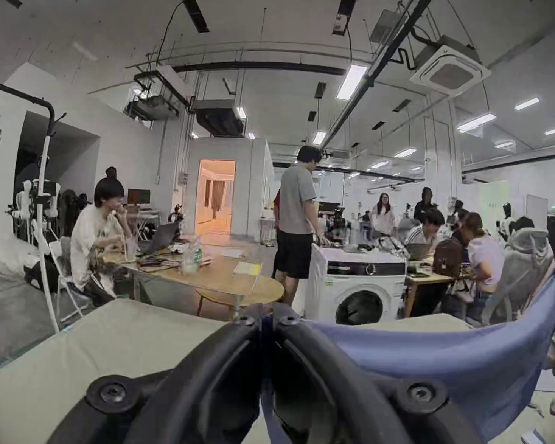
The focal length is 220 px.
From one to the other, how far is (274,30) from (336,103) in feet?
12.430

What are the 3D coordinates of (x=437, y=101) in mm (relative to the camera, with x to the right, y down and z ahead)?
(4360, -3120, 4152)

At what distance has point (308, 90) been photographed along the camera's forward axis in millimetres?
6217

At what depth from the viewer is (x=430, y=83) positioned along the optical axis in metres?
2.385

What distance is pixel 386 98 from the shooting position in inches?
235.18

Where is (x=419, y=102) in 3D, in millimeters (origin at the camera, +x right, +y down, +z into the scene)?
(4893, -3924, 5527)

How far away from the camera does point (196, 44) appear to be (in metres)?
4.051

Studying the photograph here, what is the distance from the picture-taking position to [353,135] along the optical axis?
7.969m

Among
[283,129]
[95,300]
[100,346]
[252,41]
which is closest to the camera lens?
[100,346]

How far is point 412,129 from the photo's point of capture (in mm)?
6101

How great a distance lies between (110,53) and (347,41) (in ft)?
21.274

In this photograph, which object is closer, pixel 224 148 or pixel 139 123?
pixel 139 123

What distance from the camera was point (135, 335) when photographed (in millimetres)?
666

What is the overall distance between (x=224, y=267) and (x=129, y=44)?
6552mm

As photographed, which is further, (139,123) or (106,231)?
(139,123)

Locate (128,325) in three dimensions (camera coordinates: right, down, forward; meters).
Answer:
(-0.636, 0.462, 0.722)

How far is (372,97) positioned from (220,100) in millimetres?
5120

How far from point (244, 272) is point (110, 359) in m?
0.863

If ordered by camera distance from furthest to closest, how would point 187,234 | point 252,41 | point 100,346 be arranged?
point 187,234 → point 252,41 → point 100,346

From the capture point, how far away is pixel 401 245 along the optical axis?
5.123ft

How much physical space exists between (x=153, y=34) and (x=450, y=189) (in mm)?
9206

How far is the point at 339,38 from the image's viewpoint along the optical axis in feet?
12.298
